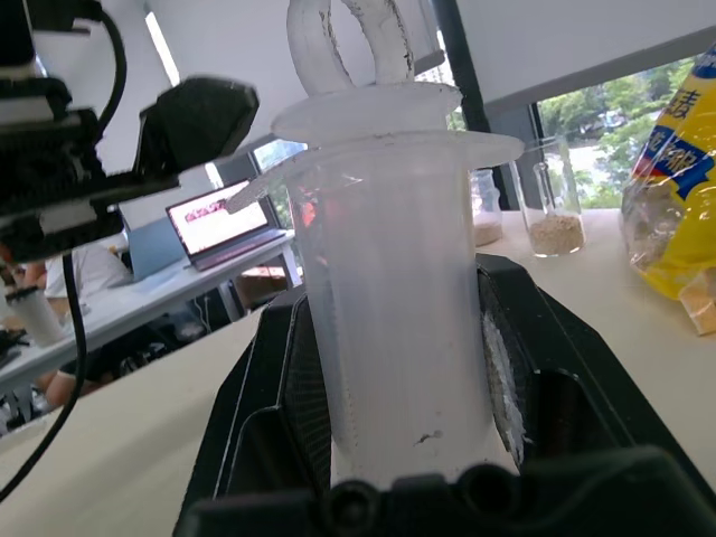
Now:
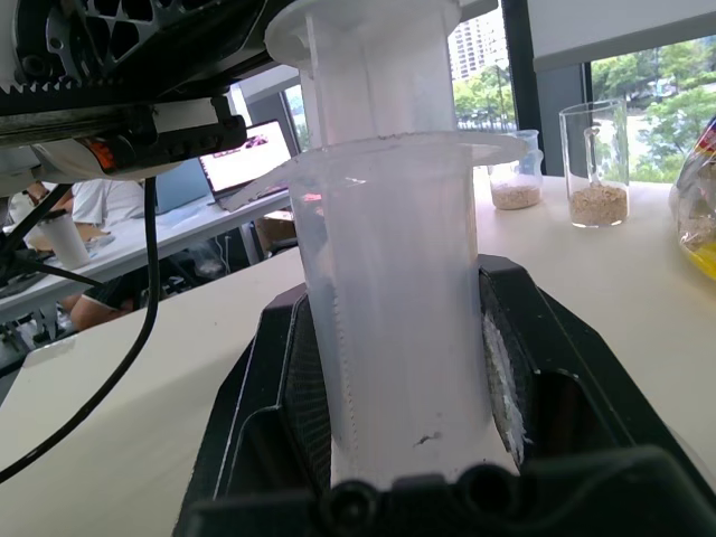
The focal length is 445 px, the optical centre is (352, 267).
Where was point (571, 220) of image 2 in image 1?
[532, 251]
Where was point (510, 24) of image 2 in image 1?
[458, 75]
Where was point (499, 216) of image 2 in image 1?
hidden
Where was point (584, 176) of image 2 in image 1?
[539, 208]
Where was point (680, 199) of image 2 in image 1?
[625, 223]
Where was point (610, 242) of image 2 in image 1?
[570, 269]
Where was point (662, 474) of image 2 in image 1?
on the gripper
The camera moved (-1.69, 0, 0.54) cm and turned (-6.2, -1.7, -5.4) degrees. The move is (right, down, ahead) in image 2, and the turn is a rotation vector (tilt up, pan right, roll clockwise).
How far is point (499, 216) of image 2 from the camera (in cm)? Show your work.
Match in image 1: hidden, so can't triangulate
Depth by eye: about 53.4 cm
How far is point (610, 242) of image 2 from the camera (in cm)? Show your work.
Match in image 1: (570, 269)
Lens distortion: small
With the camera's turn undone = (570, 269) rotated by (6.2, 1.7, 5.4) degrees = (588, 242)
Shift in x = 588 - 610 = -22 px
Pixels from centre = 588 - 352 = 236 px
Depth = (focal length * move right - pixels from centre * move ahead) / shift = (445 * (-1.69) - 236 * 0.54) / (-22) = (-752.05 - 127.44) / (-22) = -879.49 / (-22) = 40.0 cm
